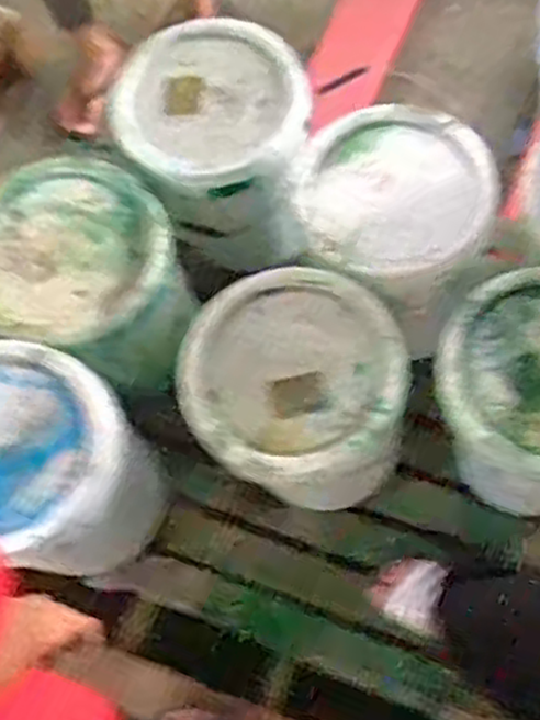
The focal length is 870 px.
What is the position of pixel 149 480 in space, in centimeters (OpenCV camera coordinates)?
(-20.4, 21.2, 156.1)

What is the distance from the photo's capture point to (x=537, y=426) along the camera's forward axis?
114.1 centimetres

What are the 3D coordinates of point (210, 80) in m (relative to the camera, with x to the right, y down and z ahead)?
(-0.091, -0.453, 1.462)

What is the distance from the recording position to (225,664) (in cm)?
148.4

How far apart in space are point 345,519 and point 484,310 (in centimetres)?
51.5

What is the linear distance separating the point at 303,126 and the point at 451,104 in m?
0.766

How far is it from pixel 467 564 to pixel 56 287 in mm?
808

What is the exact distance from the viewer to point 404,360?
1.177 meters

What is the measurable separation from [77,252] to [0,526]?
43.4cm

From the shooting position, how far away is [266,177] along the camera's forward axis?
4.567 feet

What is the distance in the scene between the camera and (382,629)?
1.441 metres

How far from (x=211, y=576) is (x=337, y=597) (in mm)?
225

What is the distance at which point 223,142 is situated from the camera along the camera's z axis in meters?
1.424

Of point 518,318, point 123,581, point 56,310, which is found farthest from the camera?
point 123,581

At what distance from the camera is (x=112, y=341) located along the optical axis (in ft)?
4.900

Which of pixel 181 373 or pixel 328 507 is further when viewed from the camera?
pixel 328 507

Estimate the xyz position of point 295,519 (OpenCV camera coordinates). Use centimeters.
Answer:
(4.9, 28.5, 154.6)

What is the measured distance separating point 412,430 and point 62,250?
2.131 ft

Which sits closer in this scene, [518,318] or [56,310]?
[518,318]

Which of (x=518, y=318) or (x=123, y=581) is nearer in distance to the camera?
(x=518, y=318)

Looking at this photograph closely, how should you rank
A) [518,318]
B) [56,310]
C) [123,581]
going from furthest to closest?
[123,581]
[56,310]
[518,318]

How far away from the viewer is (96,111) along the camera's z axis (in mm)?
2012

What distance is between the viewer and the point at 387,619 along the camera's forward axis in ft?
4.720
